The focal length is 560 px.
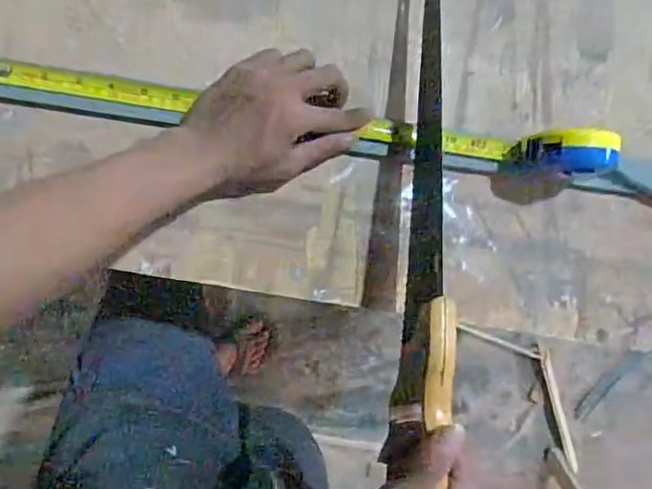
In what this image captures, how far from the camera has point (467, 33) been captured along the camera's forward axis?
503mm

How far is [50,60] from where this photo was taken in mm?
437

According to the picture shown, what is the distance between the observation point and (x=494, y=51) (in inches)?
19.79

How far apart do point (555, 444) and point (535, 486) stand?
0.401 feet

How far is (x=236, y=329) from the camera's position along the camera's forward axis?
1225 millimetres

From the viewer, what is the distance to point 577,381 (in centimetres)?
146.7

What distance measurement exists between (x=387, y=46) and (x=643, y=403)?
1.396m

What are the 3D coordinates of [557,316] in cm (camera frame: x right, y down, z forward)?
(20.4, 6.4, 51.7)

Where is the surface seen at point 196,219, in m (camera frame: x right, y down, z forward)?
(-0.107, -0.021, 0.455)

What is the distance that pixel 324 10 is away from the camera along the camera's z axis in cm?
47.4

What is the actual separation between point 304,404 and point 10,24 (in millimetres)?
1040

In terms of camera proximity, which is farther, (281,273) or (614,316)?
(614,316)

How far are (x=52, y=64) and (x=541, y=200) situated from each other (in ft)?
1.405

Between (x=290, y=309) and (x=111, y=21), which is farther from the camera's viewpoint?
(x=290, y=309)

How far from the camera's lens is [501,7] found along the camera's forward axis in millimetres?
505

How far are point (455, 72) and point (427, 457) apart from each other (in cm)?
31.6

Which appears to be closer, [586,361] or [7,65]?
[7,65]

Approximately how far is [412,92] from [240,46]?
152mm

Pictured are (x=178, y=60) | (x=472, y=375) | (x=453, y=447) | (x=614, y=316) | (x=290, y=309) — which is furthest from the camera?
(x=472, y=375)

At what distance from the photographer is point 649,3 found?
20.95 inches

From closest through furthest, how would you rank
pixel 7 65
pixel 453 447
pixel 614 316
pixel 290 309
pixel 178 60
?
pixel 453 447
pixel 7 65
pixel 178 60
pixel 614 316
pixel 290 309

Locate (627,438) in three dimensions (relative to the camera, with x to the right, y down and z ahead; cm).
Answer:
(76.9, 49.7, 150.4)

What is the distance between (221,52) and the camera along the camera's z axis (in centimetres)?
47.1
